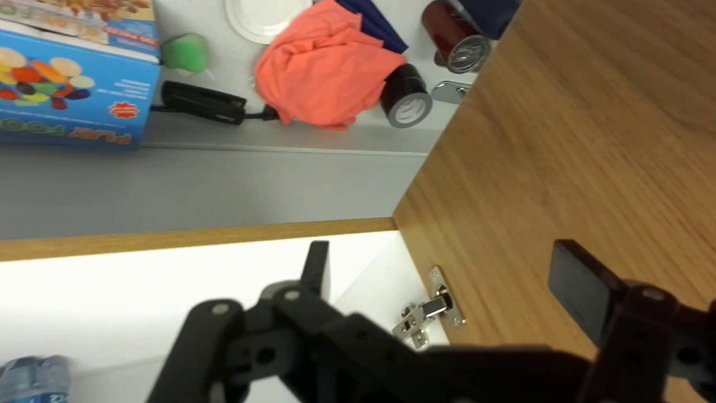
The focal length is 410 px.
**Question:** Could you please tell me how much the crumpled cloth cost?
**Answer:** I can't tell from the photo.

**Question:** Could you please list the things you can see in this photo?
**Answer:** I can see a blue box, a crumpled coral cloth, a roll of dark tape, a can, a green object, a black device with a cable, a plastic bottle, an open wooden door with a metal hinge, and a black gripper.

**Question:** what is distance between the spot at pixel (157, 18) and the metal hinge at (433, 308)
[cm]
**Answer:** Around 64.3 cm

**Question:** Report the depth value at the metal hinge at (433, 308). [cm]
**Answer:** Around 38.9 cm

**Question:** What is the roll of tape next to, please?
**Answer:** The crumpled coral cloth.

